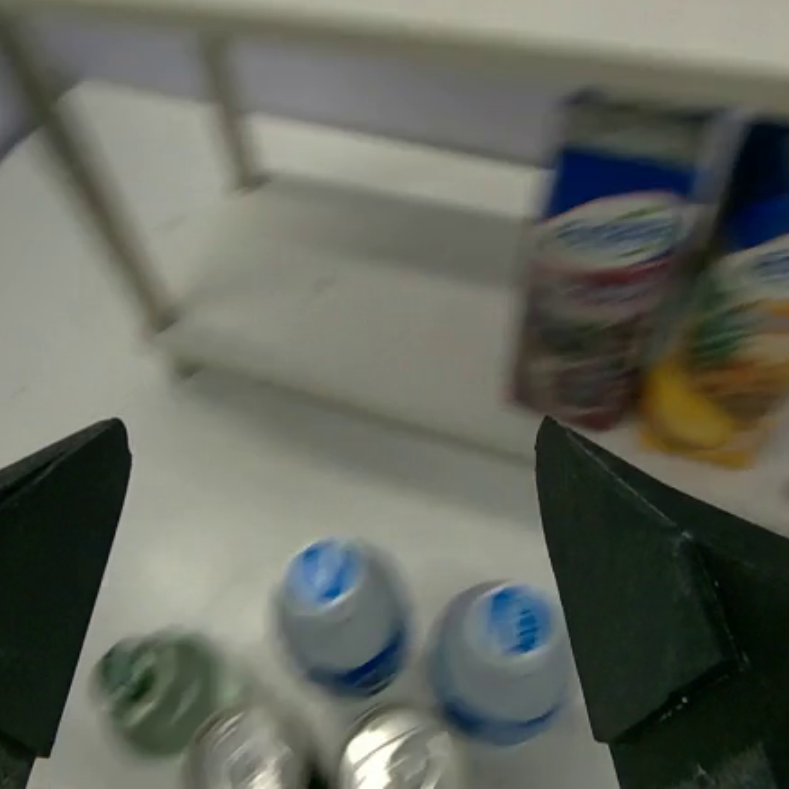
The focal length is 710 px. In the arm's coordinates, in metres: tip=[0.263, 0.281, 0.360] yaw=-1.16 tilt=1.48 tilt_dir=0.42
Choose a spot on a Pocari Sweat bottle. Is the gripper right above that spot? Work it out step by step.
Pocari Sweat bottle: pixel (342, 603)
Where the gripper would land: (410, 662)
Gap right in the picture ≈ -0.021 m
Gap up in the picture ≈ 0.009 m
Picture right, in the arm's axes = (cos(yaw), sin(yaw)) = (cos(-1.16), sin(-1.16)) = (0.399, -0.917)
Picture up, in the arm's axes = (-sin(yaw), cos(yaw)) = (0.917, 0.399)
Move = gap right × picture right + gap up × picture up = -0.021 × (0.399, -0.917) + 0.009 × (0.917, 0.399) = (0.000, 0.023) m
Goal = tip + move = (0.263, 0.281) + (0.000, 0.023) = (0.263, 0.304) m
Length of the move = √(0.000² + 0.023²) = 0.023 m
Lined up (within 0.02 m)? 0.023 ≥ 0.02, so no
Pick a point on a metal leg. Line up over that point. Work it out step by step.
Metal leg: pixel (33, 74)
Where the gripper would land: (410, 662)
Gap right in the picture ≈ -0.172 m
Gap up in the picture ≈ 0.256 m
Picture right, in the arm's axes = (cos(yaw), sin(yaw)) = (cos(-1.16), sin(-1.16)) = (0.399, -0.917)
Picture up, in the arm's axes = (-sin(yaw), cos(yaw)) = (0.917, 0.399)
Move = gap right × picture right + gap up × picture up = -0.172 × (0.399, -0.917) + 0.256 × (0.917, 0.399) = (0.166, 0.260) m
Goal = tip + move = (0.263, 0.281) + (0.166, 0.260) = (0.429, 0.541) m
Length of the move = √(0.166² + 0.260²) = 0.308 m
Already lined up (within 0.02 m)? 0.308 ≥ 0.02, so no
